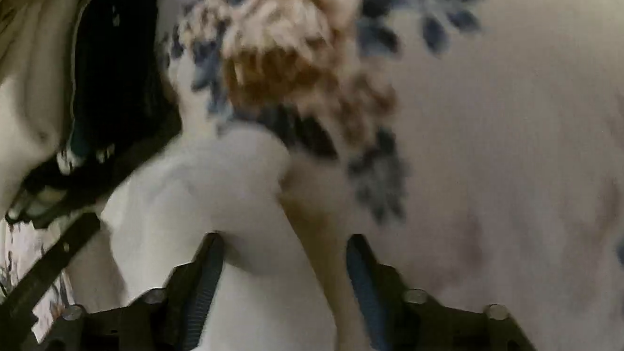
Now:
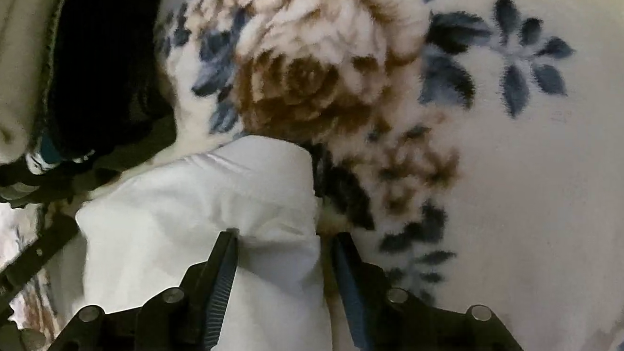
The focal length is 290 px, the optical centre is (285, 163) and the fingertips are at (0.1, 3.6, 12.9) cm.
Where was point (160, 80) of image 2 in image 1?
[163, 86]
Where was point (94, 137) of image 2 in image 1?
[116, 133]
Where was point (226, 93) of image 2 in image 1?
[217, 84]
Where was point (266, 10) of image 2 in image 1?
[239, 18]
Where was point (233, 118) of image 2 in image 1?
[224, 102]
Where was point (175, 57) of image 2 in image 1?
[174, 66]
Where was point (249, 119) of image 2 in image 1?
[236, 99]
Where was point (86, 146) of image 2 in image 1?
[108, 141]
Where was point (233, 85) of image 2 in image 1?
[221, 77]
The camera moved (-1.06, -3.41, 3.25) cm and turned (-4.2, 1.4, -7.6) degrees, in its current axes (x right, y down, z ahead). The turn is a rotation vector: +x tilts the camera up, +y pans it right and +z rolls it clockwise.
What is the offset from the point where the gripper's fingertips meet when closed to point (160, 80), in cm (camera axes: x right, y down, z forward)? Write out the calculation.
Same point in image 1: (163, 86)
Lens distortion: large, but it has little effect on this depth
With the camera's turn undone = (163, 86) rotated by (4.2, -1.4, 7.6) degrees = (165, 45)
Parallax in y = 45 - 80 = -35 px
Pixels from centre = 45 - 163 = -118 px
Depth = (focal length × move down - pixels from centre × move ahead) / parallax = (290 × (-3.41) - (-118) × 3.25) / (-35) = (-988.9 - (-383.5)) / (-35) = -605.4 / (-35) = 17.3 cm
Right of the camera ≈ -8.2 cm
Down from the camera ≈ -5.4 cm
Offset = (right, down, depth) - fingertips = (-8.2, -5.4, 17.3) - (0.1, 3.6, 12.9) = (-8.3, -9.0, 4.4) cm
Between the fingers? no
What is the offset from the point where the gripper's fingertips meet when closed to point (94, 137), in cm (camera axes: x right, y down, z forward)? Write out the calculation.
Same point in image 1: (116, 133)
Lens distortion: large, but it has little effect on this depth
With the camera's turn undone = (116, 133) rotated by (4.2, -1.4, 7.6) degrees = (111, 87)
Parallax in y = 87 - 137 = -50 px
Pixels from centre = 87 - 163 = -76 px
Depth = (focal length × move down - pixels from centre × move ahead) / parallax = (290 × (-3.41) - (-76) × 3.25) / (-50) = (-988.9 - (-247)) / (-50) = -741.9 / (-50) = 14.8 cm
Right of the camera ≈ -11.5 cm
Down from the camera ≈ -1.6 cm
Offset = (right, down, depth) - fingertips = (-11.5, -1.6, 14.8) - (0.1, 3.6, 12.9) = (-11.6, -5.2, 1.9) cm
Between the fingers? no
